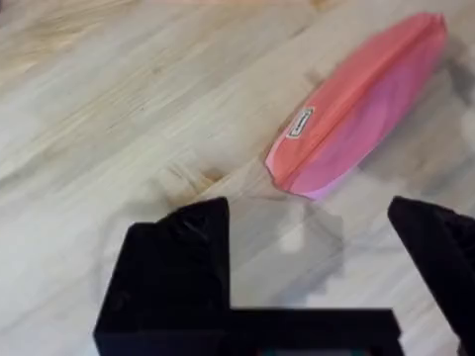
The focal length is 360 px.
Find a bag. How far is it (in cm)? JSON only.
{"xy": [350, 113], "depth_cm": 32.5}
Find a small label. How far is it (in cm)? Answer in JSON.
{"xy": [306, 113], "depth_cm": 37.5}
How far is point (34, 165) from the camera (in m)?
0.39
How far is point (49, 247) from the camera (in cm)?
38.3
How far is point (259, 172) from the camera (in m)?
0.41
